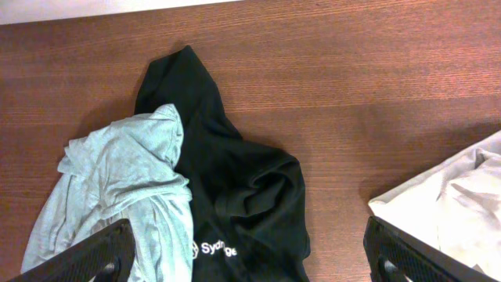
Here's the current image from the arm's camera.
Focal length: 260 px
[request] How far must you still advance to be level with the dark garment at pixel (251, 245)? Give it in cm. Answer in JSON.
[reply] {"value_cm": 13.8}
